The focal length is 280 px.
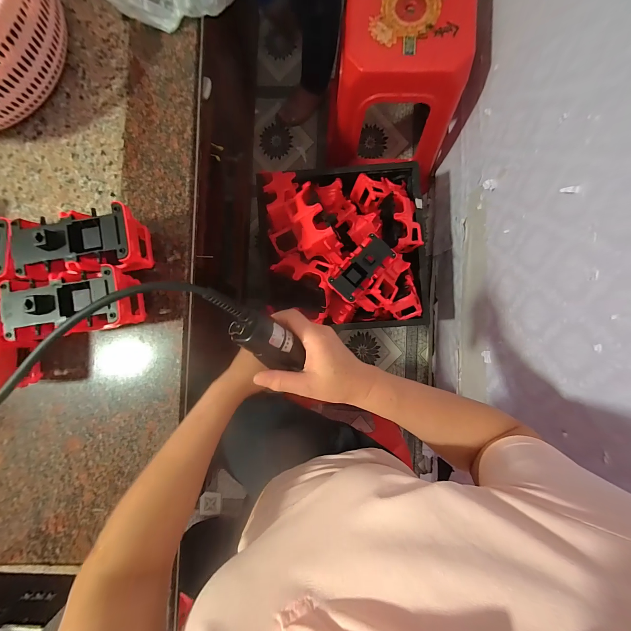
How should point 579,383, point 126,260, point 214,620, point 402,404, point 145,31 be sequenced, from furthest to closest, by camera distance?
point 145,31
point 579,383
point 126,260
point 402,404
point 214,620

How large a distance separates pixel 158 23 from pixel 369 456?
77.8 cm

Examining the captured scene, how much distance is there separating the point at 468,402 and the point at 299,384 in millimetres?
209

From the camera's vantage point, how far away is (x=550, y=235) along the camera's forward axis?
487 mm

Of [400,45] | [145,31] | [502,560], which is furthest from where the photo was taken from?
[400,45]

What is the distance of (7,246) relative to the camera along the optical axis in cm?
36.9

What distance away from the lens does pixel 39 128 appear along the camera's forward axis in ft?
1.55

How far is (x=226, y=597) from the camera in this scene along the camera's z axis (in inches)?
8.51

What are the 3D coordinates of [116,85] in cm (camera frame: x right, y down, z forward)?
(-33.6, -39.0, 47.3)

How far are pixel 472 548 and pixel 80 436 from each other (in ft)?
1.78

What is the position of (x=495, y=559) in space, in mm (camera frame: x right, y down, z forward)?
(105, 142, 162)

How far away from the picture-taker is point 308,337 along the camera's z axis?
27.6cm

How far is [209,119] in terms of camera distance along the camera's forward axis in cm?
70.7

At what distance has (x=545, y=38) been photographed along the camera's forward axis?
51.0 centimetres

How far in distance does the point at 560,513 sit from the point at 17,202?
30.71 inches

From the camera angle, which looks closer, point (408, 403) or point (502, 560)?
point (502, 560)

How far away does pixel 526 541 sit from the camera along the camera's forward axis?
0.532 ft

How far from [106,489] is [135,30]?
2.491 ft

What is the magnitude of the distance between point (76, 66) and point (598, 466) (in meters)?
1.02

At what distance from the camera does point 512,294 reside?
1.931 feet

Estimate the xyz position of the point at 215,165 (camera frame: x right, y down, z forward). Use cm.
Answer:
(-31.4, -47.1, 87.7)

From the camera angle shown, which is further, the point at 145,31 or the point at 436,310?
the point at 436,310
